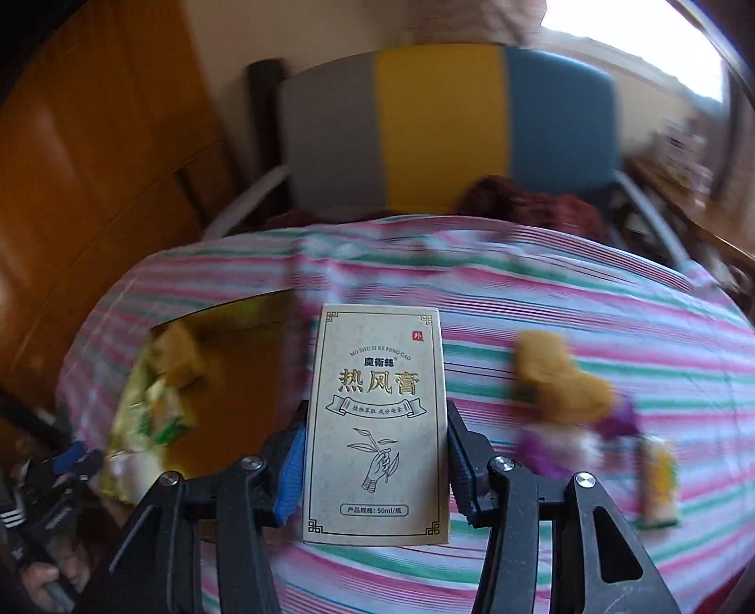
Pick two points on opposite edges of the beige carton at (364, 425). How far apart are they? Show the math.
Physical size: about 5.0 cm
Edges: (307, 424), (447, 428)
Size in pixels = sqrt((447 - 307)^2 + (428 - 424)^2) = 140 px
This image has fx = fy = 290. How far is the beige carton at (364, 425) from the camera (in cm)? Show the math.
Distance from the camera = focal length * physical size / size in pixels = 290 * 5.0 / 140 = 10.4 cm
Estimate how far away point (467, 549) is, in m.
0.180
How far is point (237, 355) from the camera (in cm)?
35.0
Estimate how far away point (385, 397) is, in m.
0.104
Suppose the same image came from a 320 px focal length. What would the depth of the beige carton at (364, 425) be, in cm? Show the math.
Distance from the camera = focal length * physical size / size in pixels = 320 * 5.0 / 140 = 11.4 cm
